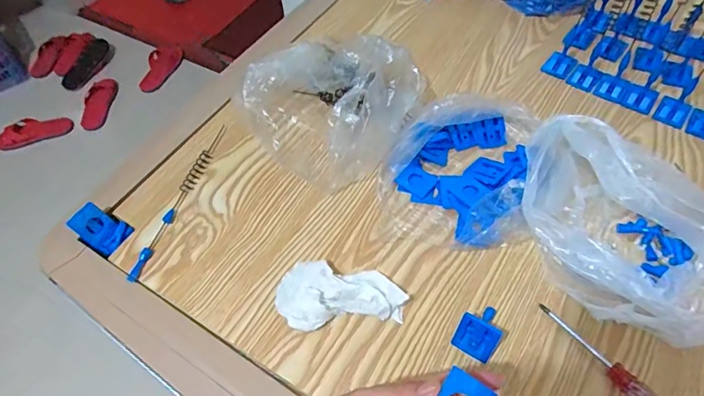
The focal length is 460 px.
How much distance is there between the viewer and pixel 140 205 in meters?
0.53

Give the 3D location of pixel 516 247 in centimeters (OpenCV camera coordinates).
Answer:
(17.0, 5.1, 47.9)

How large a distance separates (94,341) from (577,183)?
4.223 ft

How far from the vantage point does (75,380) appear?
1232mm

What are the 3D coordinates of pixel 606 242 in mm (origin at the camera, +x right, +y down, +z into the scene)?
(261, 46, 475)

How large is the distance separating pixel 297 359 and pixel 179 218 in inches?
8.38

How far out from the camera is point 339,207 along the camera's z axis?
0.52m

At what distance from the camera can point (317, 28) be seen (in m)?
0.72

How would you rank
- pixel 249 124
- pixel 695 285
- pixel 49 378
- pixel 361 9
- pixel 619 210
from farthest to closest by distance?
1. pixel 49 378
2. pixel 361 9
3. pixel 249 124
4. pixel 619 210
5. pixel 695 285

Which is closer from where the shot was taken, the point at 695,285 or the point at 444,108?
the point at 695,285

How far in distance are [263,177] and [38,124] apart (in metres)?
1.68

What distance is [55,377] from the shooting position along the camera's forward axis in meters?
1.21

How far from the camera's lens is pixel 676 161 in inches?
20.95

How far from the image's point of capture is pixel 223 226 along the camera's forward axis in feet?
1.68

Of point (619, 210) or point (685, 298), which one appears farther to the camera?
point (619, 210)

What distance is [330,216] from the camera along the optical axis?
51.1 centimetres

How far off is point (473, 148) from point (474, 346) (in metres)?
0.25

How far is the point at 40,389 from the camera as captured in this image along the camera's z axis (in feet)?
3.90

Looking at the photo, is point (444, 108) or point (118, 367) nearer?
point (444, 108)

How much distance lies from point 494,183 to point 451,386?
257 mm

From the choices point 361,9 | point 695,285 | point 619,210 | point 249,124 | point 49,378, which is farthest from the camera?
point 49,378

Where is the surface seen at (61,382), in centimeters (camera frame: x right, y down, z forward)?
(-76.5, 48.6, 121.7)

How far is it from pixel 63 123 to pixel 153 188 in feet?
5.28
